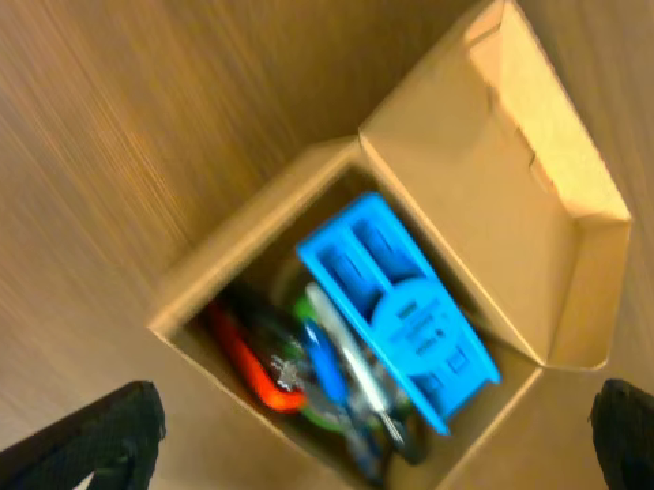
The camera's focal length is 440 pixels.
### How far from the tips of my gripper is the blue case seen at column 363, row 257? Measure in millimetres. No need to be exact. Return JSON.
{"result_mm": 139}

